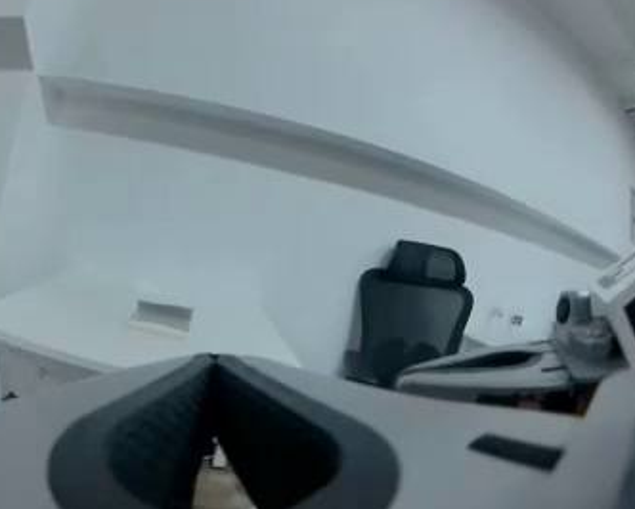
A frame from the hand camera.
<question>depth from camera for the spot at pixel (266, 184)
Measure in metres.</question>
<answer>~1.110 meters</answer>
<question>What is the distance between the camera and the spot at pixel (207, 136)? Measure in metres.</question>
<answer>~0.988 meters</answer>
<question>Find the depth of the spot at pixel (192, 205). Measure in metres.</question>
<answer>~0.998 meters</answer>
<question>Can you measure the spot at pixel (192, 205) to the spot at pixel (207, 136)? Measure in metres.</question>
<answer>~0.281 meters</answer>
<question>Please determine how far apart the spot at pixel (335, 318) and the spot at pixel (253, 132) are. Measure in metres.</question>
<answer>~0.864 meters</answer>
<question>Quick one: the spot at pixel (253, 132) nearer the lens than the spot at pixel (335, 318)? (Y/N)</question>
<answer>Y</answer>
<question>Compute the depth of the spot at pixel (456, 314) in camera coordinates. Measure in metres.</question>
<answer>~1.346 meters</answer>
